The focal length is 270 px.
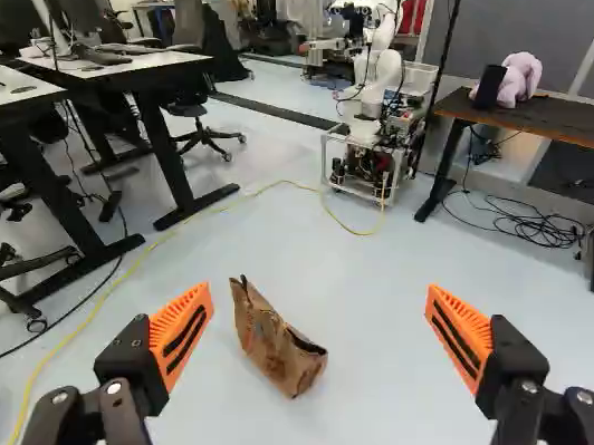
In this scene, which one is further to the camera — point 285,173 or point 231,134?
point 231,134

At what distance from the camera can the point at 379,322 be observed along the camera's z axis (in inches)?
41.60

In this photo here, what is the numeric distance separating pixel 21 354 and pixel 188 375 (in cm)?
67.2

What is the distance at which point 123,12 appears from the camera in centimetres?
488.0

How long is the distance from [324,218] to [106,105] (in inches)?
44.65

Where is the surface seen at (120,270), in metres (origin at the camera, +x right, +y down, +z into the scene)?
(-0.863, 0.237, 1.364)

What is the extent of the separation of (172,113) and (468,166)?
2.060m

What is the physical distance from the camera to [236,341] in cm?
103.5

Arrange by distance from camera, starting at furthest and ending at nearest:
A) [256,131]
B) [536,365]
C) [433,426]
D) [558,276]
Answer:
1. [256,131]
2. [558,276]
3. [433,426]
4. [536,365]

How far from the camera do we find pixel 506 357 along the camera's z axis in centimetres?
10.4

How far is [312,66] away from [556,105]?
3940 millimetres

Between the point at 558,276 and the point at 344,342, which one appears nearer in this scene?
the point at 344,342

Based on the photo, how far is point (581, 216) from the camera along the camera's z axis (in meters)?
1.445

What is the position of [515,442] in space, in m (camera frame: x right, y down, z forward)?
(0.071, 0.072, 0.076)

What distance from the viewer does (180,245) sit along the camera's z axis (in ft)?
4.865

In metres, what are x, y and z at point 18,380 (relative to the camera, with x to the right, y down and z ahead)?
(-0.991, 0.565, 0.966)

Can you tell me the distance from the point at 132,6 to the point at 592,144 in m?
6.755

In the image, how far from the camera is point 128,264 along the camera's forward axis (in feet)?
4.565

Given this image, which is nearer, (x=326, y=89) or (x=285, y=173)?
(x=285, y=173)

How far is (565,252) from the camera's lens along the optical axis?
1.268m

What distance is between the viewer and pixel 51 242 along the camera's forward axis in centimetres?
155.9

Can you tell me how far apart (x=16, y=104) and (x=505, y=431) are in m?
1.208

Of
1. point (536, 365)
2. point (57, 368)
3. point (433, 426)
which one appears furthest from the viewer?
point (57, 368)
